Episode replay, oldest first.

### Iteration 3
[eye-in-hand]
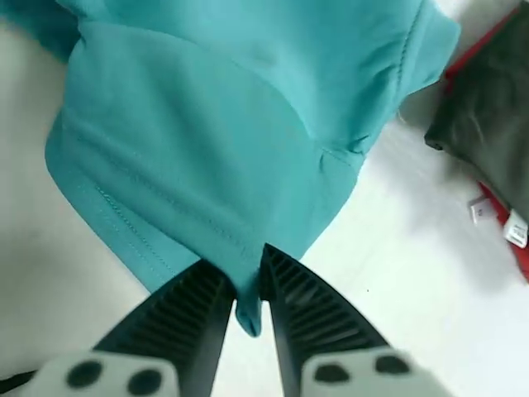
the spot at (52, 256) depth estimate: 19.4 cm
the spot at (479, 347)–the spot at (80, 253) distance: 26.3 cm

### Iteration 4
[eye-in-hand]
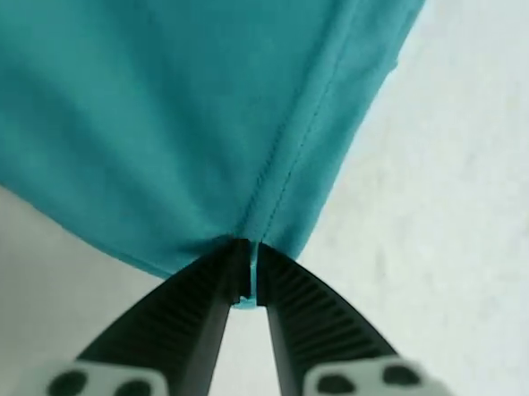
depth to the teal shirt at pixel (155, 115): 13.8 cm
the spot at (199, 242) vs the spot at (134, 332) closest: The spot at (134, 332)
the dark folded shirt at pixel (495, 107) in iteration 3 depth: 19.6 cm
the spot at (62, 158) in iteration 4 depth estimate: 13.9 cm
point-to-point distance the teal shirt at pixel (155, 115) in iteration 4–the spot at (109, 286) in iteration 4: 7.0 cm
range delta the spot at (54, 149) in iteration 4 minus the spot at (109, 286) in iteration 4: -2.1 cm
